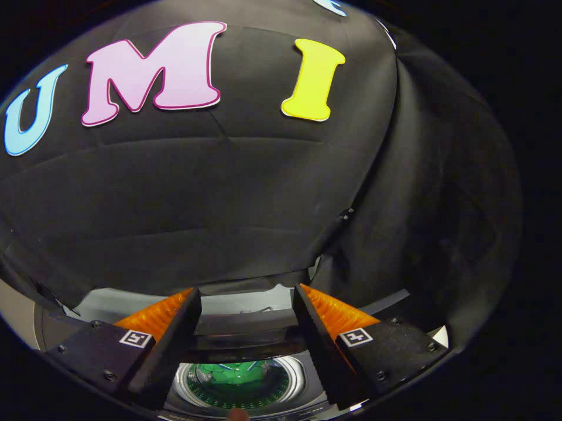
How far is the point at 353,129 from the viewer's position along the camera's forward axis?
546 mm

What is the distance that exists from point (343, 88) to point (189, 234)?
2.403 feet

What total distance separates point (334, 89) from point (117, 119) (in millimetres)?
577

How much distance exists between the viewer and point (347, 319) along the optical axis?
0.093m

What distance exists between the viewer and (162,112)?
32.1 cm

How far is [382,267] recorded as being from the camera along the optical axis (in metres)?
0.682

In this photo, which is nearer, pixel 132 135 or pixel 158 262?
pixel 132 135

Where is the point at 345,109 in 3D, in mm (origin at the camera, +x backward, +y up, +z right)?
(-490, 352, 211)

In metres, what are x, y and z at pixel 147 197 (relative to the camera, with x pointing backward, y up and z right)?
(-0.437, 0.047, -0.363)

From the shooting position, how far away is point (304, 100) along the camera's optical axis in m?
0.433

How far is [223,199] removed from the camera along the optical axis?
0.544 m

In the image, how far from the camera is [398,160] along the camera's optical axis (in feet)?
1.899

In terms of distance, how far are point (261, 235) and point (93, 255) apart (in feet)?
2.261

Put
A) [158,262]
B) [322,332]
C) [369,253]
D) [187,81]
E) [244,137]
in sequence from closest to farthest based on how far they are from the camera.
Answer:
[322,332]
[187,81]
[244,137]
[158,262]
[369,253]

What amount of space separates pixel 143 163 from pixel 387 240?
855mm

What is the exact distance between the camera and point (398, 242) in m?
0.625

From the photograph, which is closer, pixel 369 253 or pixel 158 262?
pixel 158 262
